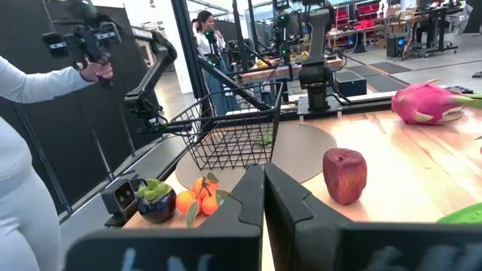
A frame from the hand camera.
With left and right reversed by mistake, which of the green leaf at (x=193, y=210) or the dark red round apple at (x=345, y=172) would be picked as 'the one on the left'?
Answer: the dark red round apple
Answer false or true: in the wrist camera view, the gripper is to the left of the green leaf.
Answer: false
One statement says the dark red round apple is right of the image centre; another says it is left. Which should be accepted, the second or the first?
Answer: the first
